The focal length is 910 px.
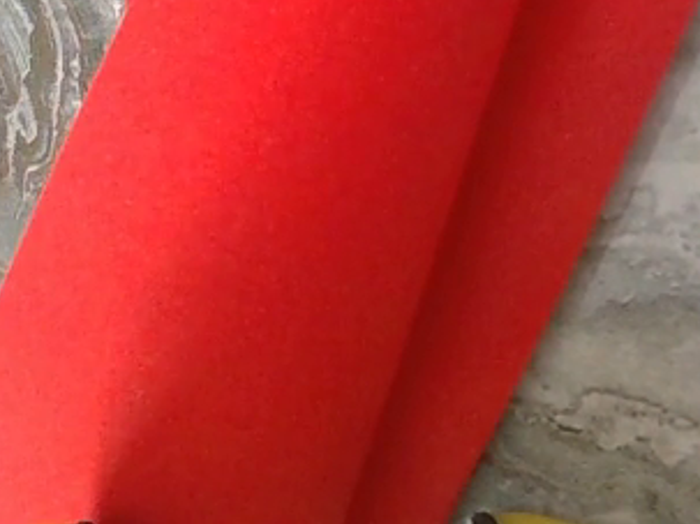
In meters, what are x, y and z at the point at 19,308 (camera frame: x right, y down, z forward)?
(-0.035, 0.005, 0.092)

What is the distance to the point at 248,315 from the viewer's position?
0.085 m

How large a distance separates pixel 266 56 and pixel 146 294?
2.6 centimetres

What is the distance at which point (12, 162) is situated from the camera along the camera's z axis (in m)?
0.143

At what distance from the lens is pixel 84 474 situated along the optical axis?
9.5 centimetres

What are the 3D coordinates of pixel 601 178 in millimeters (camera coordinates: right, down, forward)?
(23, -8, 83)

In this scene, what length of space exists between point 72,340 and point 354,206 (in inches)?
1.29

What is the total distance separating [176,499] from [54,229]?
0.030 metres

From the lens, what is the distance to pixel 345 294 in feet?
0.279

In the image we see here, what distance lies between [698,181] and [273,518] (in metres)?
0.052

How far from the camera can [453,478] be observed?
0.317 feet

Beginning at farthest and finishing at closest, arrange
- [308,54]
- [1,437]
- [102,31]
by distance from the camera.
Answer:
[102,31] > [1,437] > [308,54]

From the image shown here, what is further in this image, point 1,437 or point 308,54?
point 1,437

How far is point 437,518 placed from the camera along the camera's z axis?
0.099m

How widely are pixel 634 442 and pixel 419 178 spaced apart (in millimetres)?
32

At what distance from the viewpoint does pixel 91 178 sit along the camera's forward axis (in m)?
0.086

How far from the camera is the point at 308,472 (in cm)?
9.2

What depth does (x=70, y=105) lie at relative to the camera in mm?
132

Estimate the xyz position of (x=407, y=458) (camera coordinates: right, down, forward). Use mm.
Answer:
(6, 21, 97)

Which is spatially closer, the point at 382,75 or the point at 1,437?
the point at 382,75

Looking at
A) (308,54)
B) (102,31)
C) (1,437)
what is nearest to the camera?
(308,54)

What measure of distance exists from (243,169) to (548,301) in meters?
0.032
